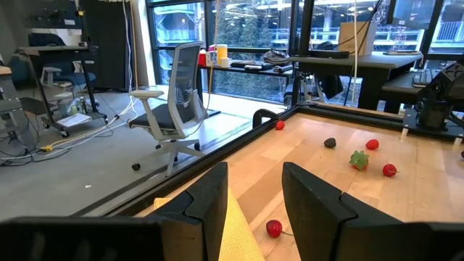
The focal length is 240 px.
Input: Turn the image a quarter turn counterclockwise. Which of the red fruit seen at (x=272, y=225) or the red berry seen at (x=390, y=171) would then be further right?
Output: The red fruit
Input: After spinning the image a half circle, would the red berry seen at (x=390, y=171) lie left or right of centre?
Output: Left
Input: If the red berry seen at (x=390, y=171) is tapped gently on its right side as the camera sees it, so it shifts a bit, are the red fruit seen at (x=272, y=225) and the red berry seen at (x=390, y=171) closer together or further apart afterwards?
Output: Closer together
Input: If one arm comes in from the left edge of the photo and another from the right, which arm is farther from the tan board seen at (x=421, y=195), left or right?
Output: Left
